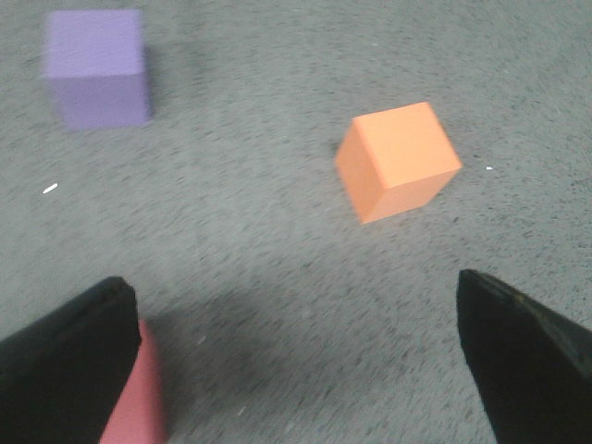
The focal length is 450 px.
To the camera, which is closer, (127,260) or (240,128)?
(127,260)

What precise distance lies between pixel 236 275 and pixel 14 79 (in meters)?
0.238

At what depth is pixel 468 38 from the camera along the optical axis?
468mm

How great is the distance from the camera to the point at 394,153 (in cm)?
31.4

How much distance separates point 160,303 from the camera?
304 mm

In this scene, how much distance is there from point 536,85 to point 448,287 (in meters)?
0.243

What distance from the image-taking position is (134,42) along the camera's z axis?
12.67 inches

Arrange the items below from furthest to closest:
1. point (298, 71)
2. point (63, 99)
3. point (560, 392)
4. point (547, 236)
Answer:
point (298, 71) > point (547, 236) > point (63, 99) > point (560, 392)

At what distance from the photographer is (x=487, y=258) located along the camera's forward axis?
14.13 inches

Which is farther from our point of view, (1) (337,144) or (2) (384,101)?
(2) (384,101)

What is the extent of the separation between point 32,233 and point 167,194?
0.092 m

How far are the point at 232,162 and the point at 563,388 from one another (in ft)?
1.029

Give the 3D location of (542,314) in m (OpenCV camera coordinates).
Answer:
(0.040, 0.019, 0.075)

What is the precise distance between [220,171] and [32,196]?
132 millimetres

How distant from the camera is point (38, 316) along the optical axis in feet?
0.951

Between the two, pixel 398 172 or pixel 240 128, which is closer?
pixel 398 172

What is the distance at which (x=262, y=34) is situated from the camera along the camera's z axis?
0.427m

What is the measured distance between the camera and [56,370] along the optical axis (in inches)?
2.75

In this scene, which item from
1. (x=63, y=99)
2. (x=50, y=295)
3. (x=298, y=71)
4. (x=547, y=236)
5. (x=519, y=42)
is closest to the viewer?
(x=50, y=295)

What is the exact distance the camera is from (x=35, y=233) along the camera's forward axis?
1.025ft

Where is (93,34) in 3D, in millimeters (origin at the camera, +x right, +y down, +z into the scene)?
(-141, -116, 319)

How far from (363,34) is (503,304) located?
1.341 ft

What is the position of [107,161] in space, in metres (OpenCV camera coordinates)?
(-0.143, -0.030, 0.344)
